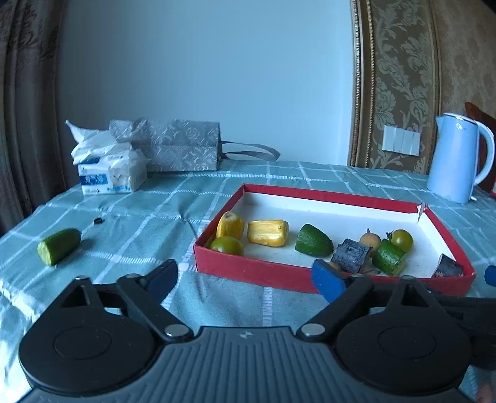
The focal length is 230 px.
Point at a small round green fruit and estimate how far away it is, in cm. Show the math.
Location: (227, 245)
Endpoints: (213, 240), (243, 249)
Span in pixels = √((243 − 213)² + (249 − 240)²) = 31 px
Actual span ≈ 3.1 cm
Depth = focal length × actual span / span in pixels = 230 × 3.1 / 31 = 23.0 cm
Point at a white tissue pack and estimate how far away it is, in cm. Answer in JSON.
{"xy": [111, 174], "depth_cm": 39.9}
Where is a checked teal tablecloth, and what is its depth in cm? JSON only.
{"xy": [148, 217], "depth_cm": 33.3}
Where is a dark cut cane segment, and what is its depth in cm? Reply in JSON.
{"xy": [352, 254], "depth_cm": 20.8}
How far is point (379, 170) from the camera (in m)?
0.639
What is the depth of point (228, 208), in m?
0.311
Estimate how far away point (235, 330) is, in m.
0.060
